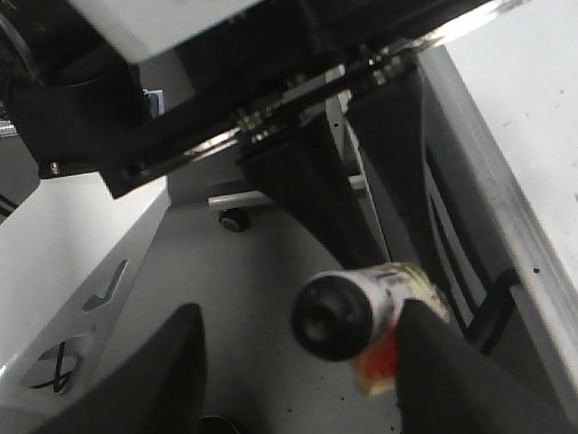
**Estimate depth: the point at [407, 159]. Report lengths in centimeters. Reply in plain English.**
The z-distance from the camera to the point at [407, 159] is 17.4 centimeters.

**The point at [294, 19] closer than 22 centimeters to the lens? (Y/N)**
Y

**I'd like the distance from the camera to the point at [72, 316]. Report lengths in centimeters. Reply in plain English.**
Along the camera's viewing axis, the point at [72, 316] is 44.3 centimeters out.

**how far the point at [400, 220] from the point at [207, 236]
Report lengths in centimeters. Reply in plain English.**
Between the point at [400, 220] and the point at [207, 236], the distance is 129.1 centimeters.

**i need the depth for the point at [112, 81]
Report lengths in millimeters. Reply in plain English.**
Relative to the camera, the point at [112, 81] sits at a depth of 362 millimeters.

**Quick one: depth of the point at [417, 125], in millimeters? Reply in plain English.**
The point at [417, 125] lies at roughly 168 millimeters from the camera.

